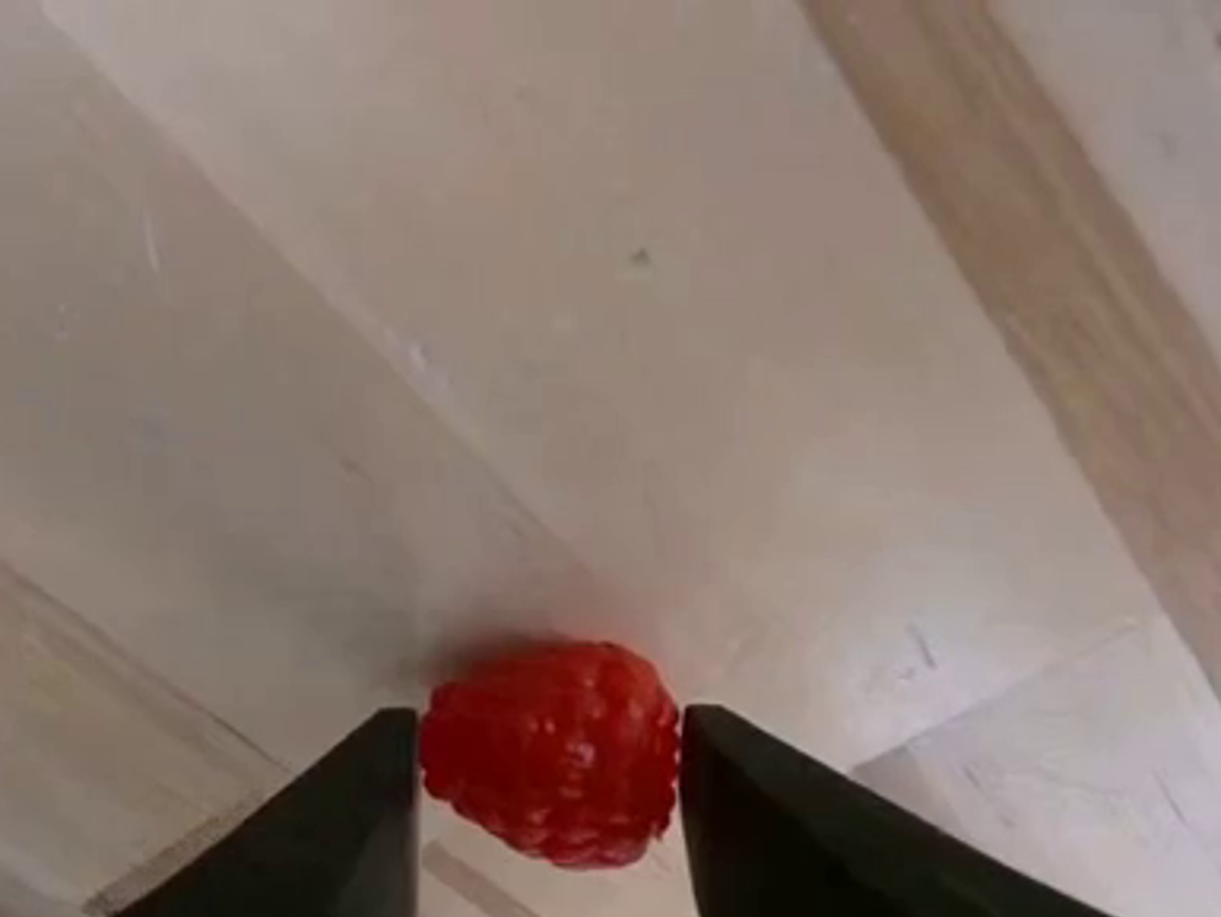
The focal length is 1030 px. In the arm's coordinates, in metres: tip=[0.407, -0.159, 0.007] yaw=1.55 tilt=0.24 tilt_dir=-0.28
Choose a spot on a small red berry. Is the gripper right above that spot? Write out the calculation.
Small red berry: at (550, 753)
Where the gripper would land: (564, 748)
Gap right in the picture: about -0.002 m
Gap up in the picture: about 0.004 m
Picture right, in the arm's axes = (cos(yaw), sin(yaw)) = (cos(1.55), sin(1.55)) = (0.021, 1.000)
Picture up, in the arm's axes = (-sin(yaw), cos(yaw)) = (-1.000, 0.021)
Move = gap right * picture right + gap up * picture up = -0.002 * (0.021, 1.000) + 0.004 * (-1.000, 0.021) = (-0.004, -0.002) m
Target = tip + move = (0.407, -0.159) + (-0.004, -0.002) = (0.403, -0.161) m
Length of the move = sqrt((-0.004)^2 + (-0.002)^2) = 0.004 m
Lined up (within 0.02 m)? 0.004 < 0.02, so yes
